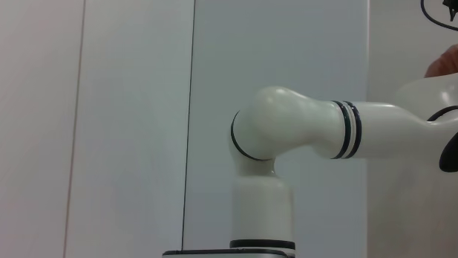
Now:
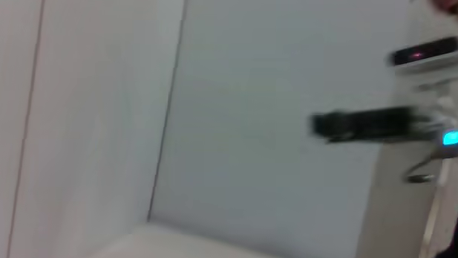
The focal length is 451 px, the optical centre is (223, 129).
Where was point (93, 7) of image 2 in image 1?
[115, 147]
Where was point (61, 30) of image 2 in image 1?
[92, 169]
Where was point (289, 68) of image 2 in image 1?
[282, 166]
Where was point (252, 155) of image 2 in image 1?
hidden
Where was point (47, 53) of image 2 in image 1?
[83, 187]
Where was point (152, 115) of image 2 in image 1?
[175, 223]
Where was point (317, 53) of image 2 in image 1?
[302, 150]
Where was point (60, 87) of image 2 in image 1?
[94, 211]
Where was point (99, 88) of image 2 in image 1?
[126, 207]
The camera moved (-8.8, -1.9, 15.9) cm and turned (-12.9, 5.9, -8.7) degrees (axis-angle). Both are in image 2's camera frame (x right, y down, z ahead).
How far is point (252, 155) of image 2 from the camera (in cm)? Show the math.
Match in image 1: hidden, so can't triangulate
Estimated depth ≈ 80.6 cm
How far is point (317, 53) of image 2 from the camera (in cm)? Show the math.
Match in image 1: (302, 150)
Lens distortion: small
Corrected for the turn = (302, 150) rotated by (12.9, -5.9, 8.7) degrees = (259, 57)
Shift in x = 259 − 317 = -58 px
Pixels from centre = 259 − 223 = 36 px
Depth = (focal length × move right − pixels from centre × move ahead) / shift = (451 × (-8.8) − 36 × 15.9) / (-58) = (-3968.8 − 572.4) / (-58) = -4541.2 / (-58) = 78.3 cm
